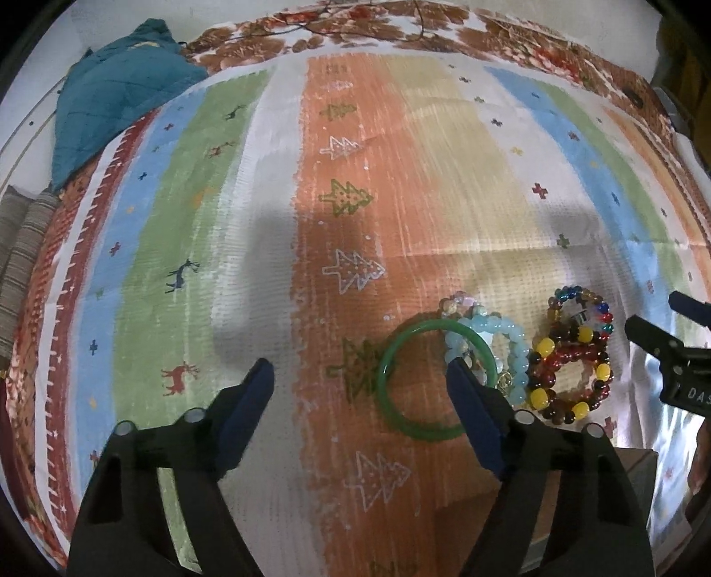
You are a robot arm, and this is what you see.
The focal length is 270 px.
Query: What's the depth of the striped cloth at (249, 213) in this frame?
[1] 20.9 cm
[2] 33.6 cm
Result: 1
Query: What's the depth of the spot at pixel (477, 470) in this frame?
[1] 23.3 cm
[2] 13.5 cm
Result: 2
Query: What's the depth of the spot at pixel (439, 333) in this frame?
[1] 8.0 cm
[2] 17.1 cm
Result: 2
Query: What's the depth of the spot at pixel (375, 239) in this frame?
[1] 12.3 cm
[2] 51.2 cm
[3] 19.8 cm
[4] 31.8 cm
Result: 3
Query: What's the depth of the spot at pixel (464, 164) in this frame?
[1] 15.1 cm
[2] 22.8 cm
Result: 2
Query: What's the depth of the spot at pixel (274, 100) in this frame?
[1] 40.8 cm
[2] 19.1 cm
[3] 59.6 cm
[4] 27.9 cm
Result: 4
